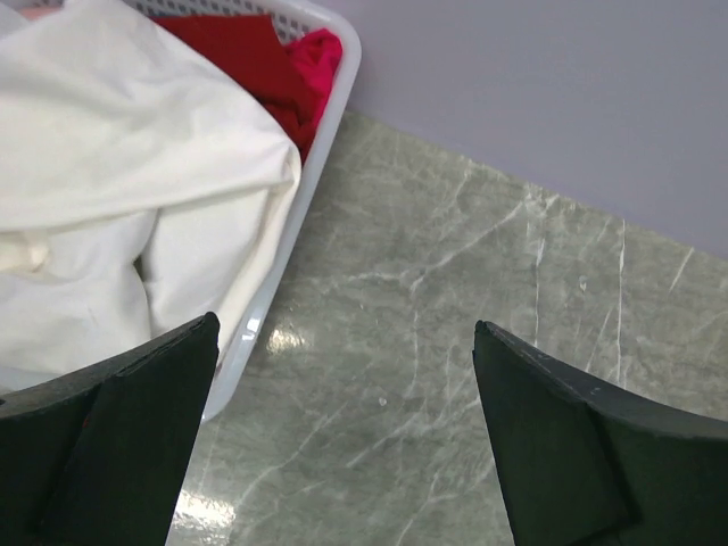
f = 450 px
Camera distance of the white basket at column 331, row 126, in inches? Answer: approximately 14 in
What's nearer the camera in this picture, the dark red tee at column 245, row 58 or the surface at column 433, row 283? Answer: the dark red tee at column 245, row 58
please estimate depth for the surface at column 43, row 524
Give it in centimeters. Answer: approximately 7 cm
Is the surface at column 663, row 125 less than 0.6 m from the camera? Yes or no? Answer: yes
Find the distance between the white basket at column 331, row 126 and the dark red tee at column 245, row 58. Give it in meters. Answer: approximately 0.08 m
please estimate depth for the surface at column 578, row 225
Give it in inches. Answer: approximately 19 in
